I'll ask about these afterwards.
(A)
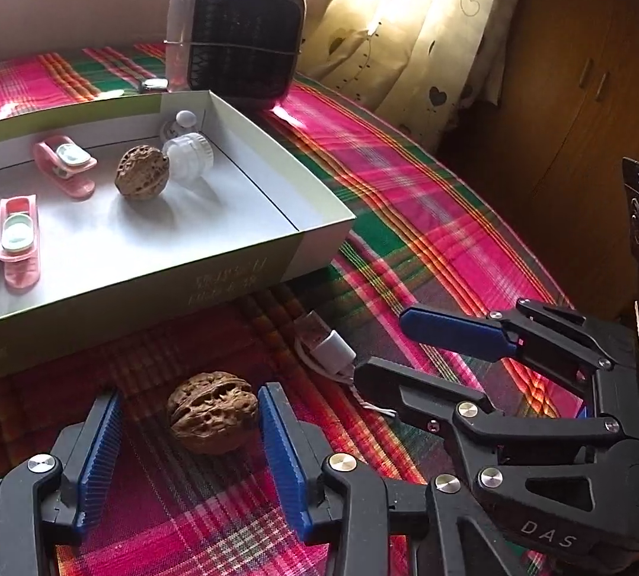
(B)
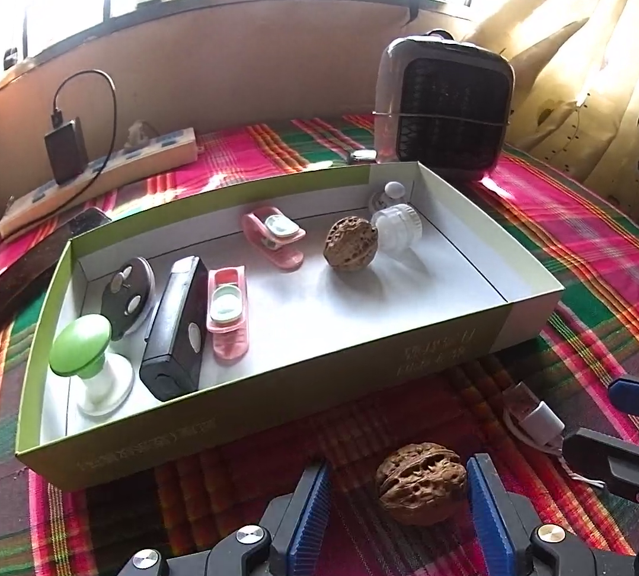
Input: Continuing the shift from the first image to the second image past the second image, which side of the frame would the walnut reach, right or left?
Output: right
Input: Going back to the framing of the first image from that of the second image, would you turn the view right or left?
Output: right
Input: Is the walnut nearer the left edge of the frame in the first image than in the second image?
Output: yes
